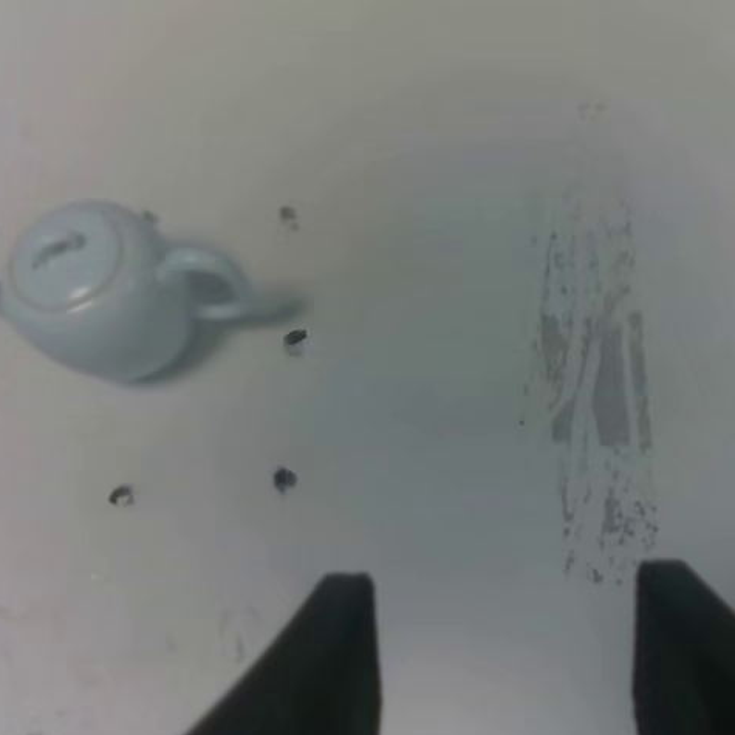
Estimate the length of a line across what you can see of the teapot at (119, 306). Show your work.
Real size ≈ 6.9 cm
Opposite edges: (86, 374), (158, 230)
Apparent size = √((158 - 86)² + (374 - 230)²) = 161 px
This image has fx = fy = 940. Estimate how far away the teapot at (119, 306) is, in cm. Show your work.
Distance = focal length · real size / apparent size = 940 · 6.9 / 161 = 40.3 cm
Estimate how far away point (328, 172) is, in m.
0.472
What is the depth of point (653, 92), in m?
0.468
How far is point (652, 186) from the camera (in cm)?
44.7
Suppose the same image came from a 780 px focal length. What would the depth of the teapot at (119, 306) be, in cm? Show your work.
Distance = focal length · real size / apparent size = 780 · 6.9 / 161 = 33.4 cm
